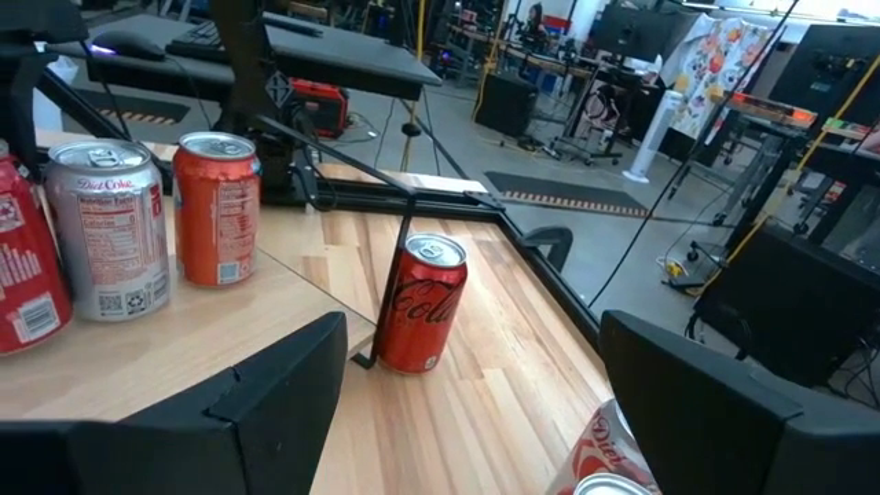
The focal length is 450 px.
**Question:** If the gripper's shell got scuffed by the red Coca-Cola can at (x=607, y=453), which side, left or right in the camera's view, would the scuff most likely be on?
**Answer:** right

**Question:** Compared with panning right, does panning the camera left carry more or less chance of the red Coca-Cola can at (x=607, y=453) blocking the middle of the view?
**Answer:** less

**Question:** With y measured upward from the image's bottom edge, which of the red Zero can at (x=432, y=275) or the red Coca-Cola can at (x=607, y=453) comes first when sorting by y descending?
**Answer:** the red Zero can

